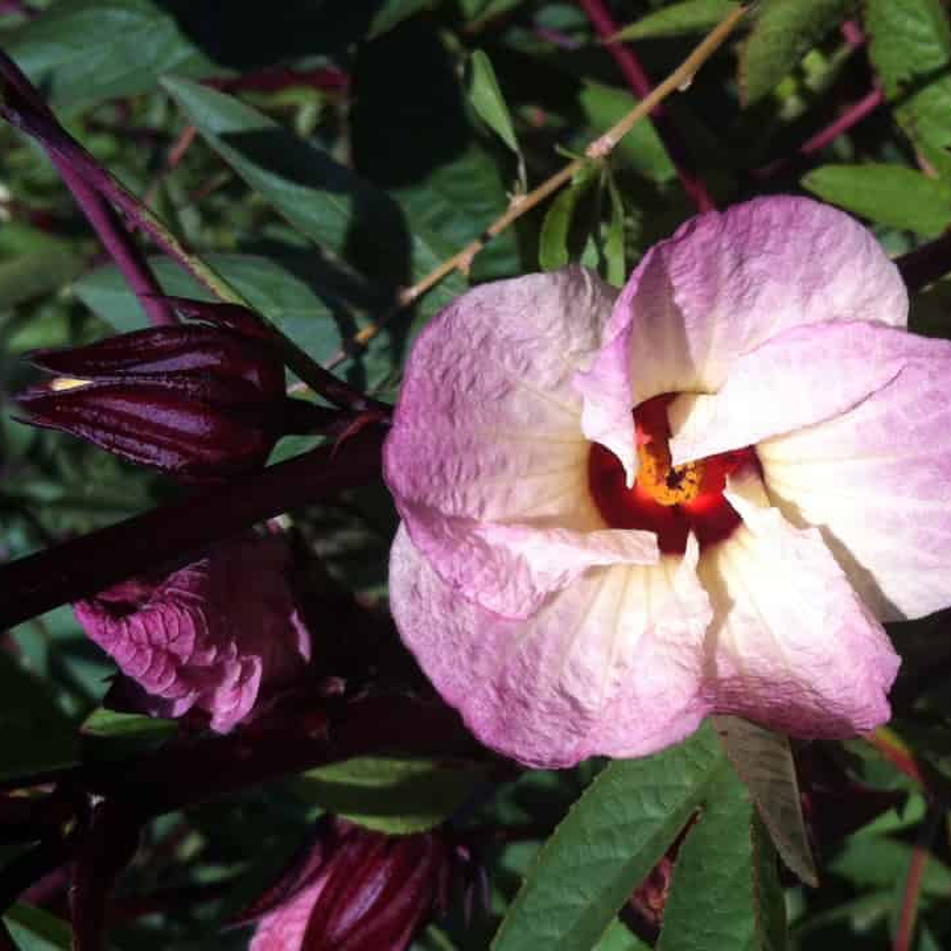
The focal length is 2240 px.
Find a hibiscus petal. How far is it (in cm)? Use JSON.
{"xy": [501, 439], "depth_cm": 29.6}
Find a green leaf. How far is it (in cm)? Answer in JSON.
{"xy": [580, 889], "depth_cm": 31.5}
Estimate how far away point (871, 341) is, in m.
0.285
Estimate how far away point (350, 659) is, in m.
0.328
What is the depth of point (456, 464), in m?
0.288
